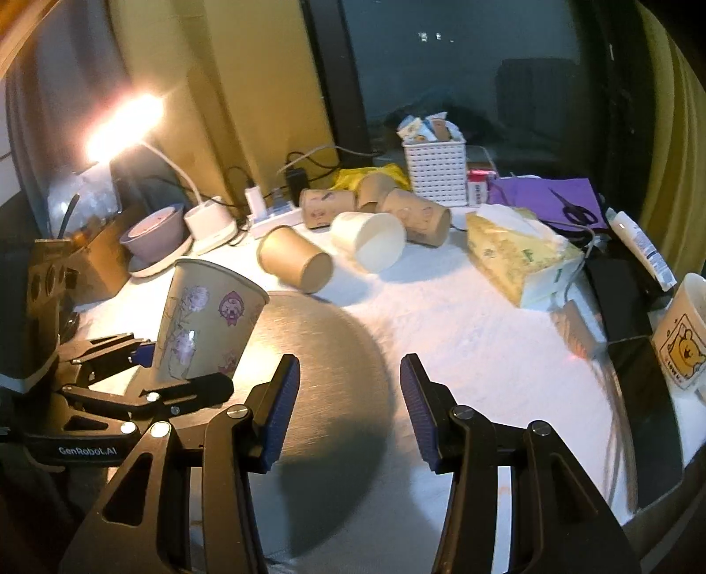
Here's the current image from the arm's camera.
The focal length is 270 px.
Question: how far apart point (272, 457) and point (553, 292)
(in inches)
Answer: 11.4

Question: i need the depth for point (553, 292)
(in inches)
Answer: 8.9

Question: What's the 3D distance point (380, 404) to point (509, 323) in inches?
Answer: 5.6

